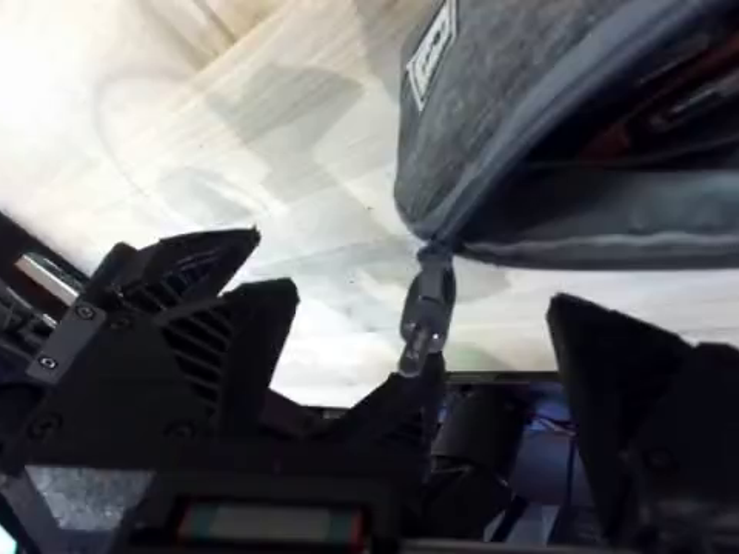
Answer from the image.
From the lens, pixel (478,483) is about 38.6 cm away.
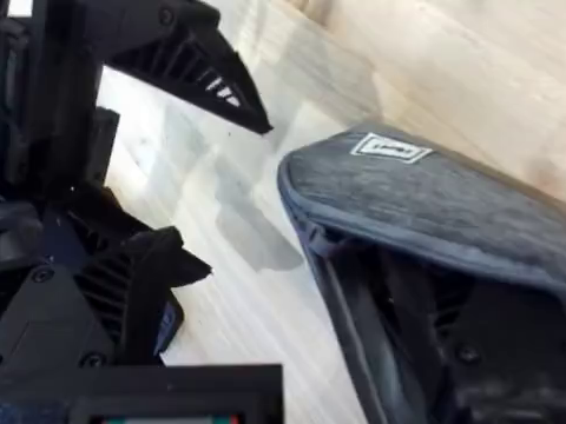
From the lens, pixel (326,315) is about 30.8 cm away.
